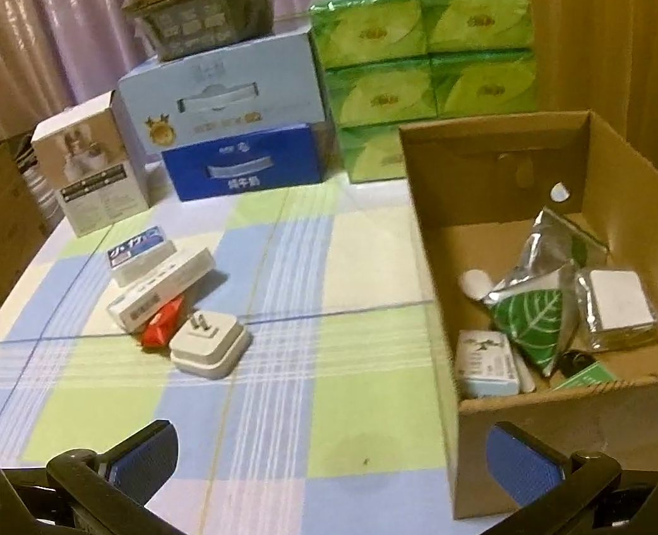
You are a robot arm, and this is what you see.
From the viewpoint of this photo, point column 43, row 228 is 56.3 inches away.
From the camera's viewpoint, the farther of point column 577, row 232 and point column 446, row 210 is point column 446, row 210.
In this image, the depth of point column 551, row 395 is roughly 7.3 inches.
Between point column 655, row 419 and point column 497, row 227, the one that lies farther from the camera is point column 497, row 227.
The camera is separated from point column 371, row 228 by 21.6 inches.
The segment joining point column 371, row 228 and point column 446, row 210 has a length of 3.6 inches.
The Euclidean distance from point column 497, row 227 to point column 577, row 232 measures 3.9 inches.
